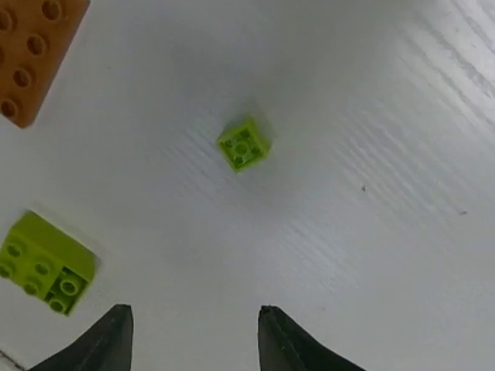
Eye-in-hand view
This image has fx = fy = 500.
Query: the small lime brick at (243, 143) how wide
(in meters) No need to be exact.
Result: 0.02m
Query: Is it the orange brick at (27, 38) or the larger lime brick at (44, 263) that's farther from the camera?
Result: The larger lime brick
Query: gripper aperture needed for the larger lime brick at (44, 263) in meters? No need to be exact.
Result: 0.05m
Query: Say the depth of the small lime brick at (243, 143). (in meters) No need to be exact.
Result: 0.20m
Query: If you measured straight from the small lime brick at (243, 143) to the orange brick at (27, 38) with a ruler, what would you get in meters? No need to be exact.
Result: 0.10m
